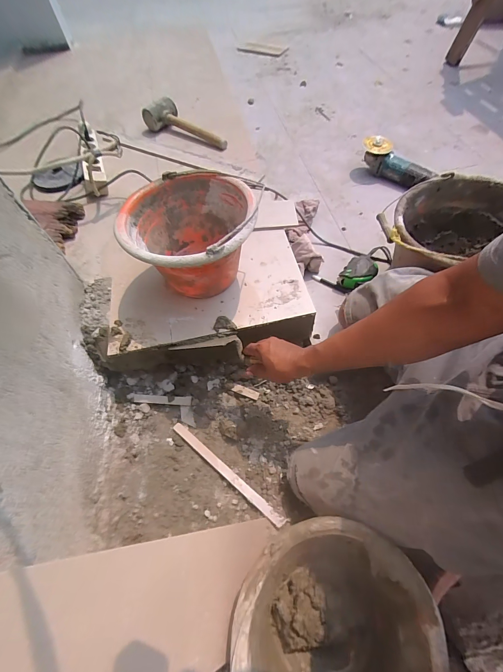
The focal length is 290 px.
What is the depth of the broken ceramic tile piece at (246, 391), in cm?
69.8
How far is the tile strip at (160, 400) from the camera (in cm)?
68.1
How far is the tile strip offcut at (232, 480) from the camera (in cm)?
61.2
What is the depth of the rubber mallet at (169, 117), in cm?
96.2
